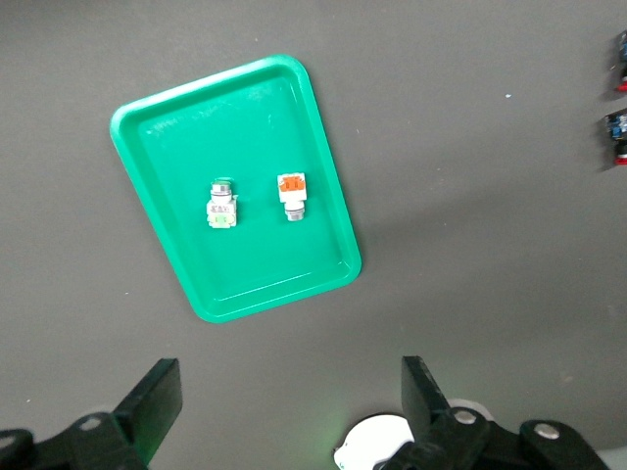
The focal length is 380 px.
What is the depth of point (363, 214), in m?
0.572
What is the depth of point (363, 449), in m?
0.656
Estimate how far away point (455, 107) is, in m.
0.527
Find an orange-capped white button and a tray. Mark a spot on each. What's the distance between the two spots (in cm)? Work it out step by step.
Orange-capped white button: pixel (292, 195), depth ≈ 52.5 cm
Tray: pixel (265, 127), depth ≈ 52.1 cm
Offset across the image ≈ 10.0 cm
Depth offset = 52.5 - 52.1 = 0.4 cm
Straight-line distance = √(offset across the image² + depth offset²) = √(10.0² + 0.4²) = 10.0 cm
